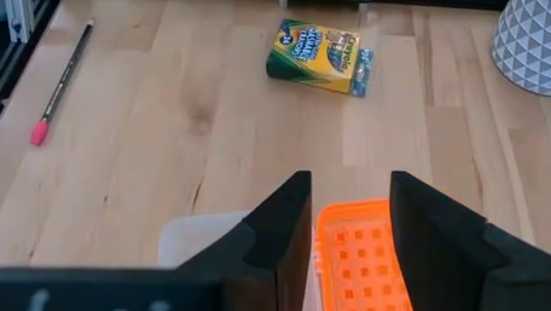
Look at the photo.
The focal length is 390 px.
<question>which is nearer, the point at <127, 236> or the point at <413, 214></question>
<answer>The point at <413, 214></answer>
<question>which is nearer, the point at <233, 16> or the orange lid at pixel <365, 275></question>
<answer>The orange lid at pixel <365, 275></answer>
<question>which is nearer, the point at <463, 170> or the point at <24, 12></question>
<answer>The point at <463, 170></answer>
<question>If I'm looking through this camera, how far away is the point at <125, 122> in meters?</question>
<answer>0.440 m</answer>
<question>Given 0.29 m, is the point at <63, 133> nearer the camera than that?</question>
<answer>No</answer>
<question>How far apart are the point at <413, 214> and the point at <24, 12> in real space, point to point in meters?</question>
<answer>0.556 m</answer>
